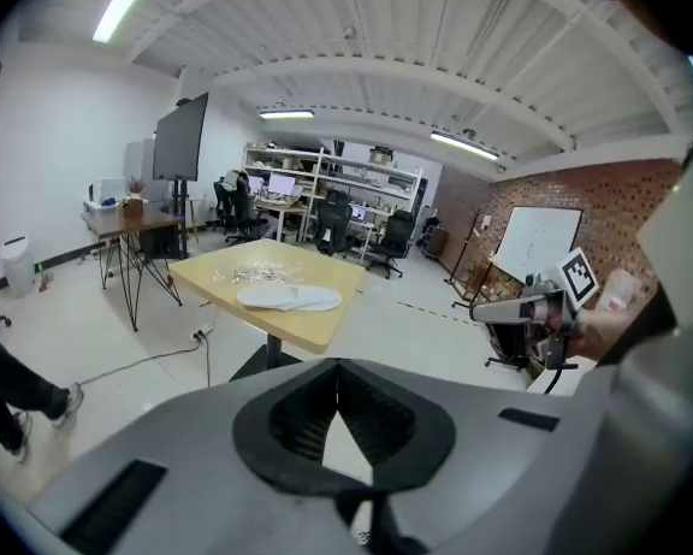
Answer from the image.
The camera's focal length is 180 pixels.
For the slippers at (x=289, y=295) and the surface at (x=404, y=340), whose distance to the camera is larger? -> the surface at (x=404, y=340)
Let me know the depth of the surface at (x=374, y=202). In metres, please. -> 4.501 metres
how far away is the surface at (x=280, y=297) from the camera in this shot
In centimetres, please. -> 45.9 centimetres
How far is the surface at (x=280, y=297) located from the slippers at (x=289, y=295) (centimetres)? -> 2.7 centimetres
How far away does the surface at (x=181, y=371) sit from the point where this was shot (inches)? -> 30.4 inches
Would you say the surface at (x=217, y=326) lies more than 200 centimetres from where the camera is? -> nope
